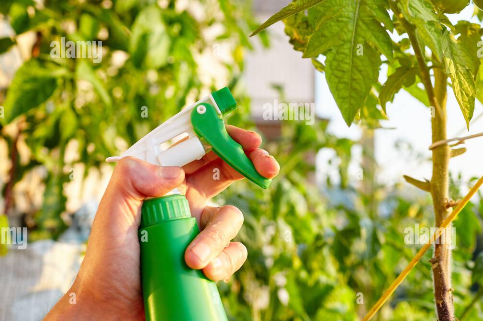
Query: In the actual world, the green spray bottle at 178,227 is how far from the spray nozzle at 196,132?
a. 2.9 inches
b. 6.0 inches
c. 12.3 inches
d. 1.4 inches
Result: a.
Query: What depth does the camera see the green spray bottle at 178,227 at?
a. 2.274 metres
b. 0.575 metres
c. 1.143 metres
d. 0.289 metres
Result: b.
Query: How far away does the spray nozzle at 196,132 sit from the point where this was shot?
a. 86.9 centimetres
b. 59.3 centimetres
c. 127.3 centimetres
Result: b.
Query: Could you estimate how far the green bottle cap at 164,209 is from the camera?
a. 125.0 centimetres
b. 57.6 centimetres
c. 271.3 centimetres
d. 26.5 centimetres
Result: b.
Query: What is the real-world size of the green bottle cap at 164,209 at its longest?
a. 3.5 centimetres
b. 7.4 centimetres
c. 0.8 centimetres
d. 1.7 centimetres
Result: a.
